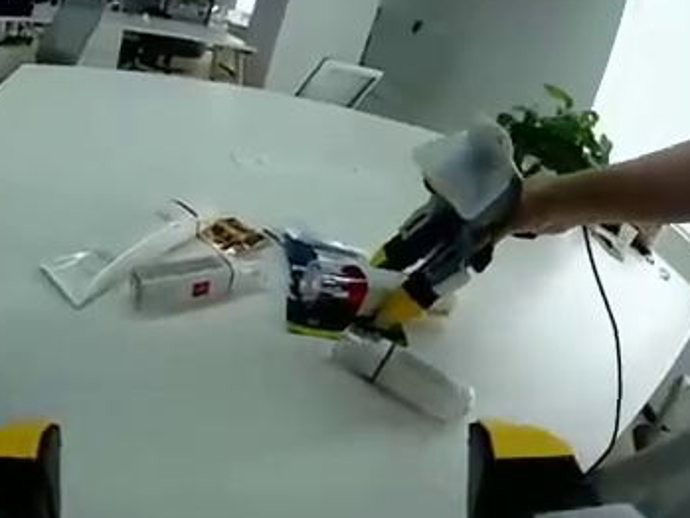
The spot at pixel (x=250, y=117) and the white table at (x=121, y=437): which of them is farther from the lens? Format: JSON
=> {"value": "spot at pixel (x=250, y=117)"}
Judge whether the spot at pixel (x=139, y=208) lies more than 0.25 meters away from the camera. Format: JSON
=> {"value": true}
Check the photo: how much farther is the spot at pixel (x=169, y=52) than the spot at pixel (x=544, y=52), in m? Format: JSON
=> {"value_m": 0.473}
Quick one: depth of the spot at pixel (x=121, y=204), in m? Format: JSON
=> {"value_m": 0.410}
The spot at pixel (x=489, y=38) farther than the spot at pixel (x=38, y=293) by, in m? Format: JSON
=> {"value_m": 2.477}
